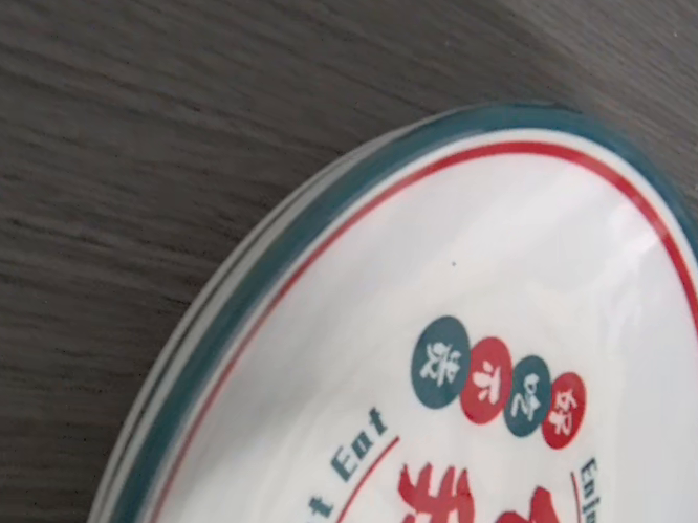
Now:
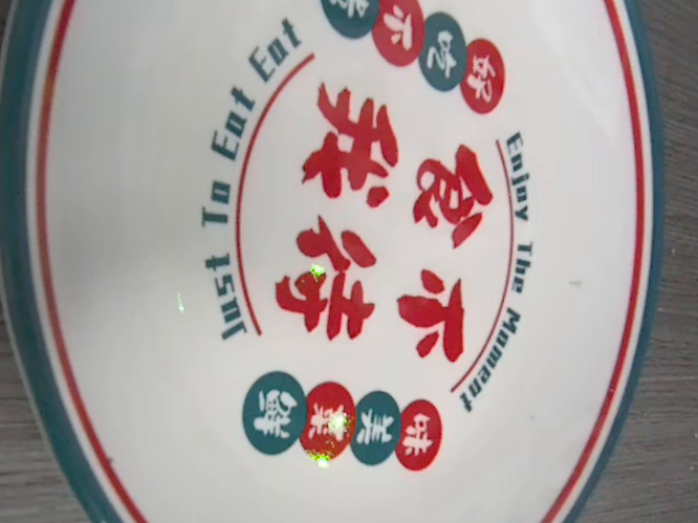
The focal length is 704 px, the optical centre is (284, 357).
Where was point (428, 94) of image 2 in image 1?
[509, 444]
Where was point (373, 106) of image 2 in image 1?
[454, 473]
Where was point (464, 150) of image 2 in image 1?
[540, 491]
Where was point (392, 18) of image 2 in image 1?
[481, 375]
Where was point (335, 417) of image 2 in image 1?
out of view
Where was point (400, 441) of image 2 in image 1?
out of view
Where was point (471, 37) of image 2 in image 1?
[556, 373]
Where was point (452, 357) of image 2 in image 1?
out of view
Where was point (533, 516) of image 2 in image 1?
out of view
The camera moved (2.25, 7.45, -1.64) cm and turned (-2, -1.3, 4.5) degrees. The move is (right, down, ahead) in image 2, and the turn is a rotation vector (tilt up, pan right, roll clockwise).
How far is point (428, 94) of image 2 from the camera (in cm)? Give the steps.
Same point in image 1: (509, 444)
Lens distortion: small, but non-square pixels can throw off triangulation
Estimated depth ≈ 18.8 cm
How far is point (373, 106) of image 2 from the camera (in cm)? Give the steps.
Same point in image 1: (454, 473)
Lens distortion: small, but non-square pixels can throw off triangulation
Estimated depth ≈ 17.8 cm
